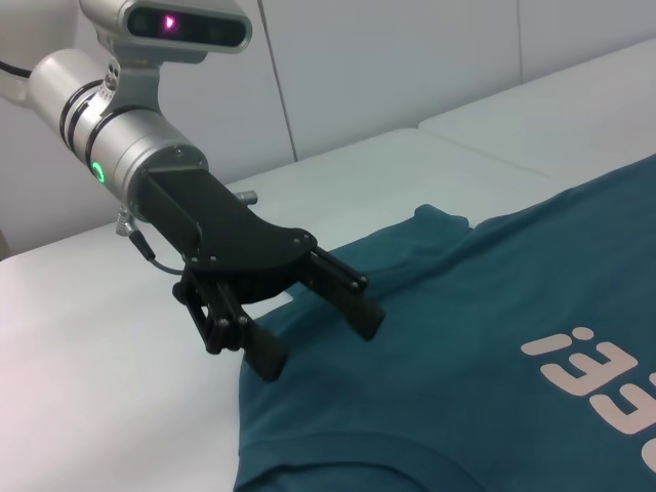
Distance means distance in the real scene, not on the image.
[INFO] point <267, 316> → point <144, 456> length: 15.3 centimeters
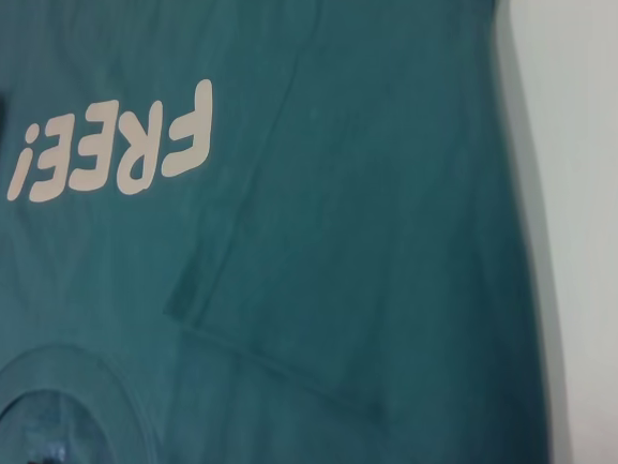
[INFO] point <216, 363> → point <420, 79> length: 14.4 centimeters
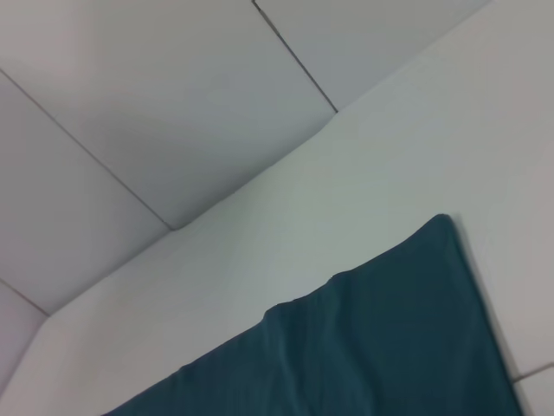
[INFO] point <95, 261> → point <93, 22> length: 47.4 centimeters
